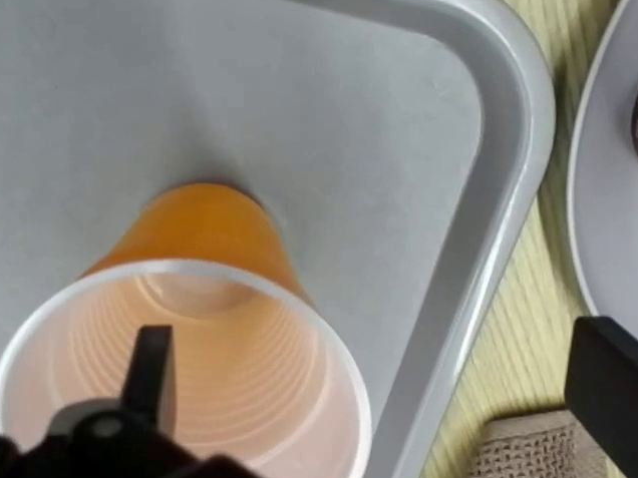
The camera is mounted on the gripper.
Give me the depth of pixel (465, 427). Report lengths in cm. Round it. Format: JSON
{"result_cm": 33}
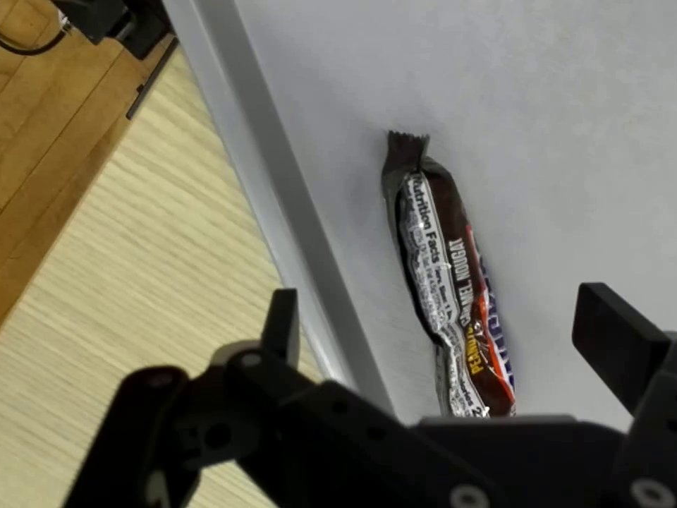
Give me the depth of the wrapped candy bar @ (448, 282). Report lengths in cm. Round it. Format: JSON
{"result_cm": 18}
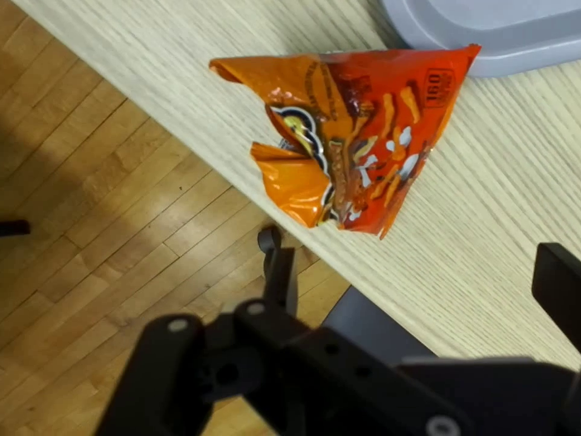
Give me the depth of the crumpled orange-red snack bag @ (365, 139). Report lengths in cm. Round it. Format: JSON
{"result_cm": 18}
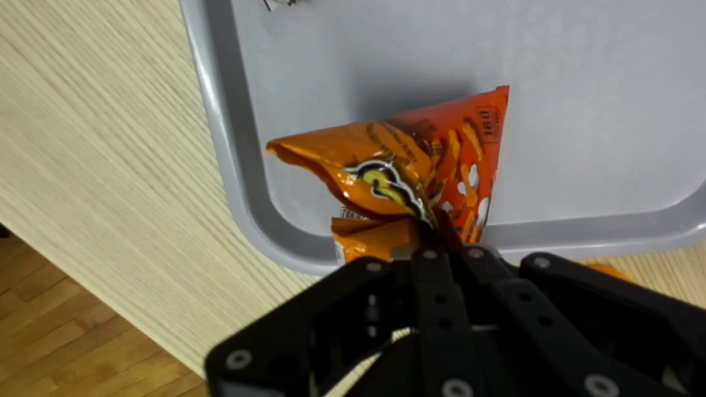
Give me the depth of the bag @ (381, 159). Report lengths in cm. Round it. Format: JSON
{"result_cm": 14}
